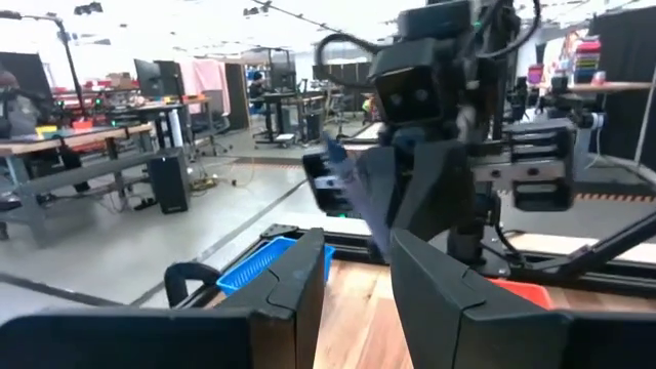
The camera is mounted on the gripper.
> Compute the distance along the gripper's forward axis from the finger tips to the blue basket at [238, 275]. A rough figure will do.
About 0.32m along the axis.
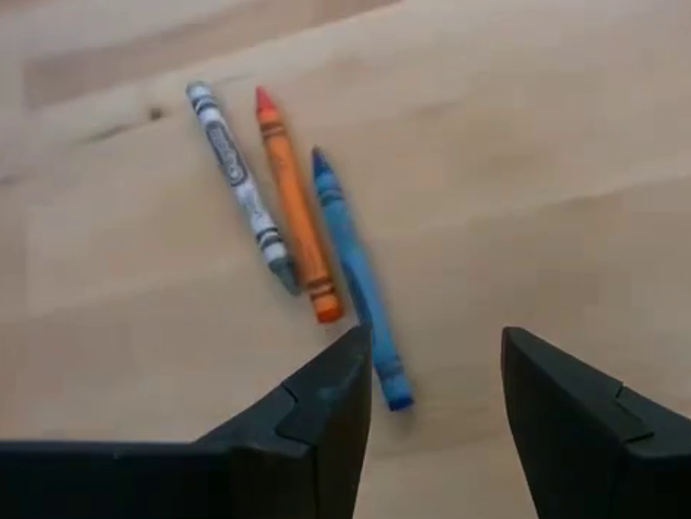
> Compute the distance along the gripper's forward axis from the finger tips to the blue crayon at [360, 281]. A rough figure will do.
About 0.05m along the axis.
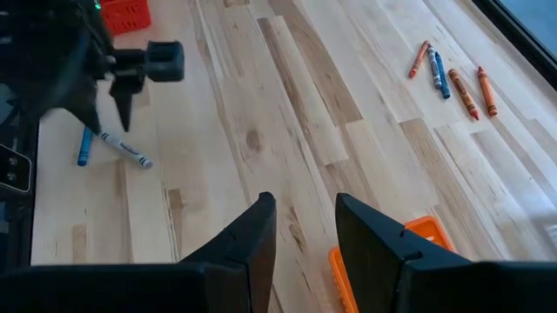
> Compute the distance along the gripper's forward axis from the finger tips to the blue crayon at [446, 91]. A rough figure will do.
About 0.32m along the axis.
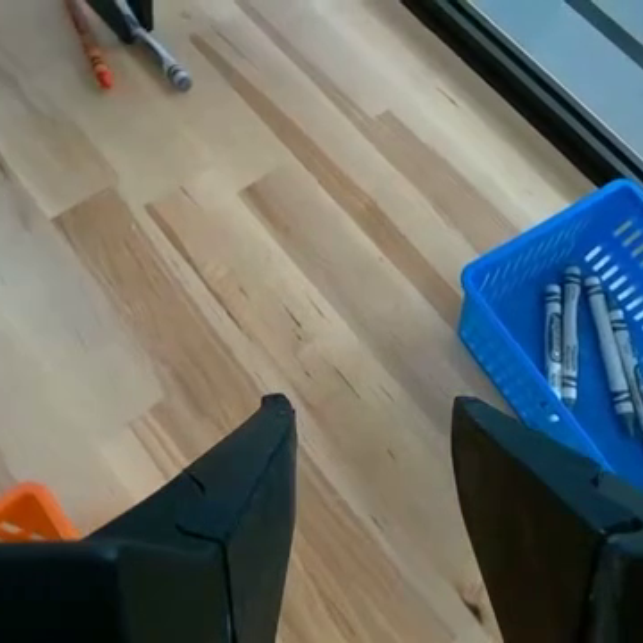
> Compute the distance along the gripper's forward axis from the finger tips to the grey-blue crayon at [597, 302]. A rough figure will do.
About 0.20m along the axis.
